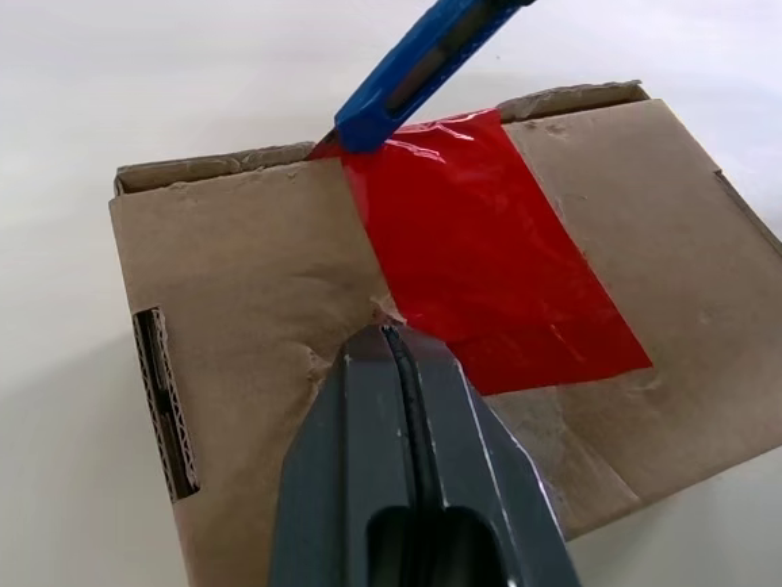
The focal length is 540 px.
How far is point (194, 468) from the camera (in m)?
0.091
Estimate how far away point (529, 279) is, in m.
0.119
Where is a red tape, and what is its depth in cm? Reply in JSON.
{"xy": [486, 272], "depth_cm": 11.8}
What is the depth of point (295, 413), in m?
0.097
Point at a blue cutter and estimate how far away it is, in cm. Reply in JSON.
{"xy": [474, 8], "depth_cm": 10.8}
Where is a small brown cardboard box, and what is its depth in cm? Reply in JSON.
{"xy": [250, 269], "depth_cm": 11.0}
